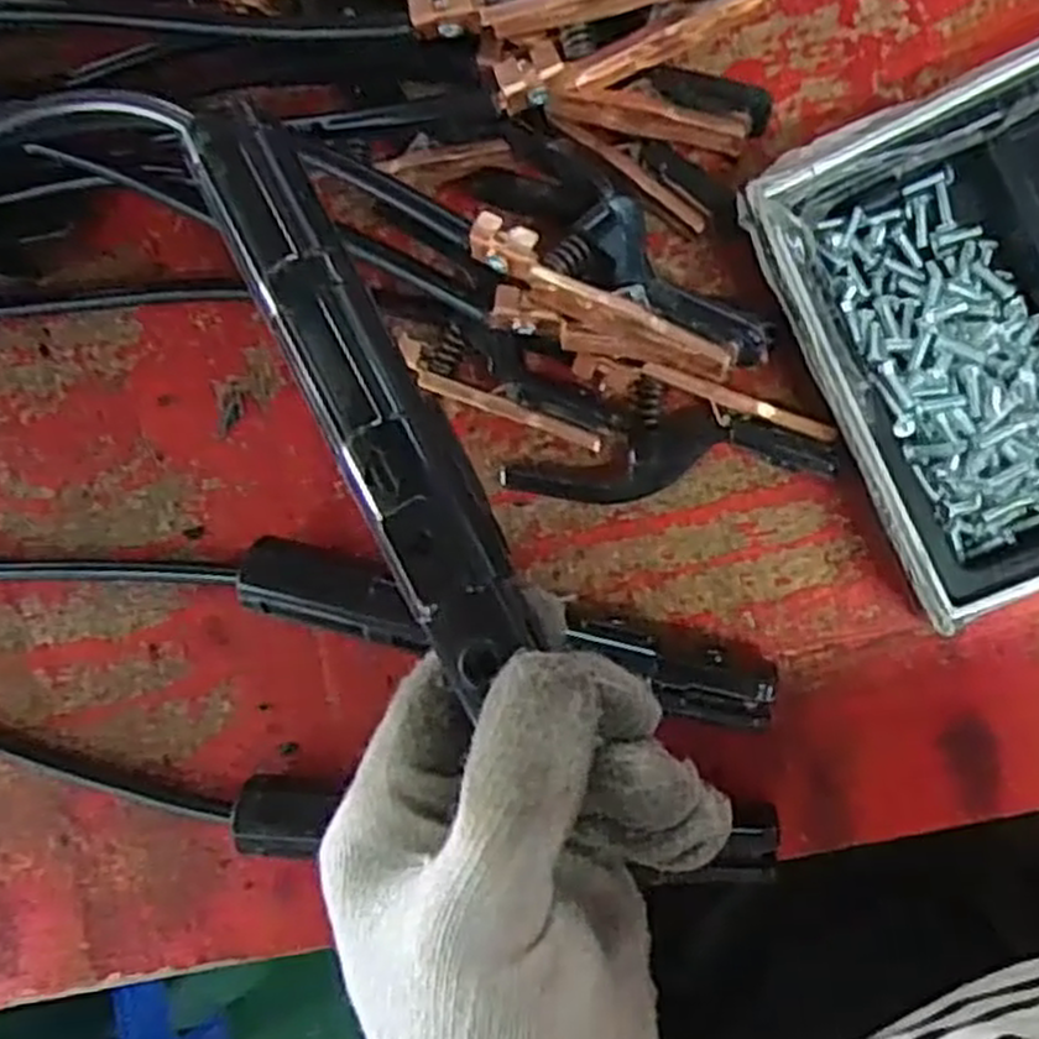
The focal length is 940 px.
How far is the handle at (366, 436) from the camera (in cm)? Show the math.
Opposite edges: (222, 111), (502, 667)
True size ≈ 17.4 cm
Size in the image = √((502 − 222)² + (667 − 111)²) = 623 px
Depth = focal length × true size / size in the image = 940 × 17.4 / 623 = 26.3 cm
